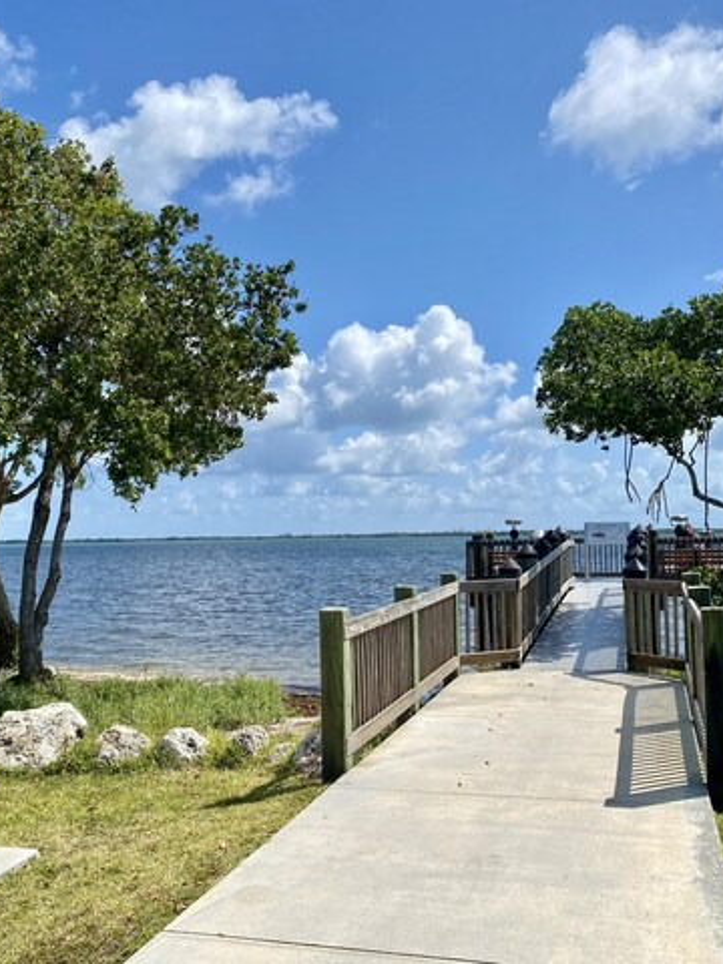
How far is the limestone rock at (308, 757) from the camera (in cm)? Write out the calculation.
Opposite edges: (312, 730), (311, 779)
Physical size ≈ 37.9 cm
Size in the image = √((312 - 311)² + (779 - 730)²) = 49 px
Focal length ≈ 970 px
Distance from the camera = focal length × physical size / size in the image = 970 × 37.9 / 49 = 750.3 cm
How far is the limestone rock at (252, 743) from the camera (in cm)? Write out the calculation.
Opposite edges: (230, 740), (269, 740)
Physical size ≈ 34.1 cm
Size in the image = 269 - 230 = 39 px
Distance from the camera = focal length × physical size / size in the image = 970 × 34.1 / 39 = 848.1 cm
